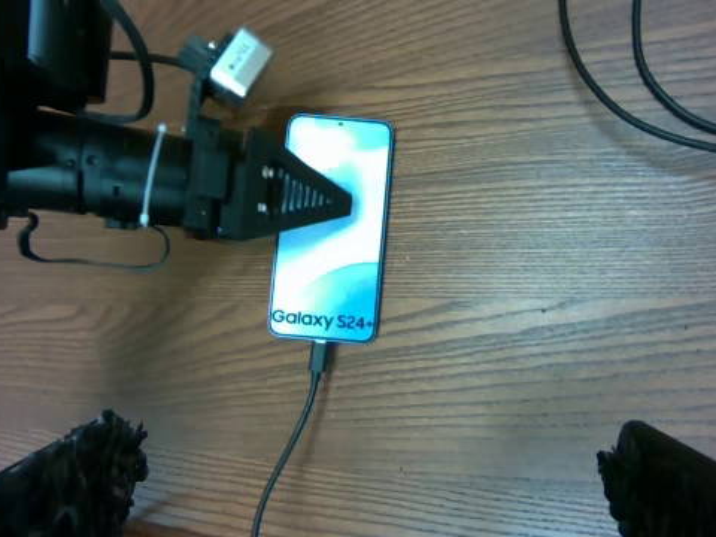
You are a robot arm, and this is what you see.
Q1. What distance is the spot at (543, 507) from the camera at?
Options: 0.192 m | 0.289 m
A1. 0.289 m

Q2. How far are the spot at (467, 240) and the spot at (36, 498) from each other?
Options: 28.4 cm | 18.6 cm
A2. 28.4 cm

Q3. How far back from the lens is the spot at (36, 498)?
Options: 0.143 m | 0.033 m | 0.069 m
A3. 0.069 m

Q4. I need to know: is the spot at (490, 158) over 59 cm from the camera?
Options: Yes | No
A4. No

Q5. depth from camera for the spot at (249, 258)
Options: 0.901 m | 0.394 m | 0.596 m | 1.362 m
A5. 0.394 m

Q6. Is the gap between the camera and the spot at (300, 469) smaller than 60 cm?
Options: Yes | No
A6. Yes

